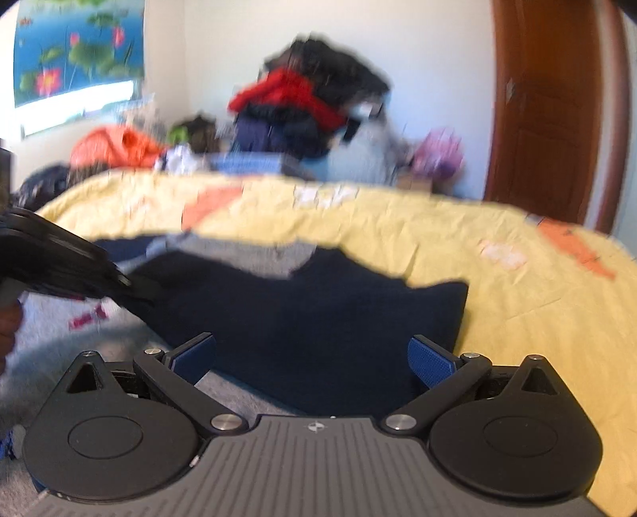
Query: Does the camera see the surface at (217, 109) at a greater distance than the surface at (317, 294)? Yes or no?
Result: Yes
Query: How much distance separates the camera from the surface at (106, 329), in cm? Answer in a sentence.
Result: The camera is separated from the surface at (106, 329) by 21.9cm.
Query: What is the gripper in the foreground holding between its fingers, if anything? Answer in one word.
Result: Nothing
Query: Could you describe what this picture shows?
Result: A black gripper with blue pads faces dark navy and grey clothing on a yellow sheet, with a heap of clothes, a brown door and a floral picture in the blurry background.
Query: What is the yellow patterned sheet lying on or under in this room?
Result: The yellow sheet lies under the dark and grey clothing.
